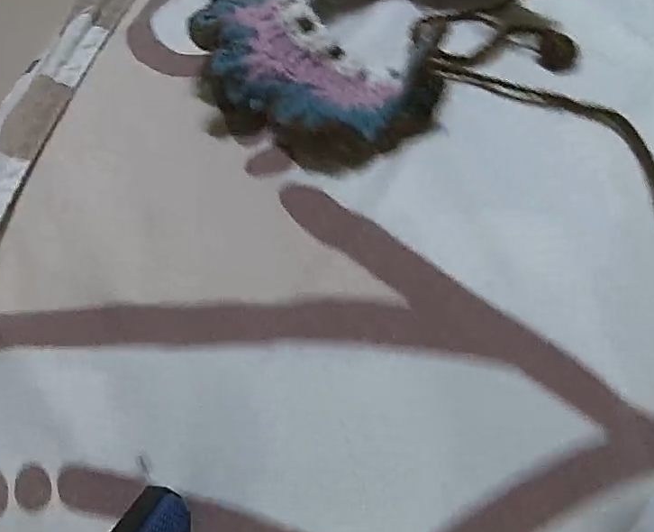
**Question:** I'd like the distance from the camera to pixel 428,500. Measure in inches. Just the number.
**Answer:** 3.7

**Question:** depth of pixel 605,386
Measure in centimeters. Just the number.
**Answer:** 10.1

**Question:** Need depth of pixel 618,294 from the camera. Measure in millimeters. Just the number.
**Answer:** 112

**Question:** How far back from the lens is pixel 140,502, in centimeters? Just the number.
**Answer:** 9.6

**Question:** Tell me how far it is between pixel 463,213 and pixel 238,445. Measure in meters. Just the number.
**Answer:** 0.076

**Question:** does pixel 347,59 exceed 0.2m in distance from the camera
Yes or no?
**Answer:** No

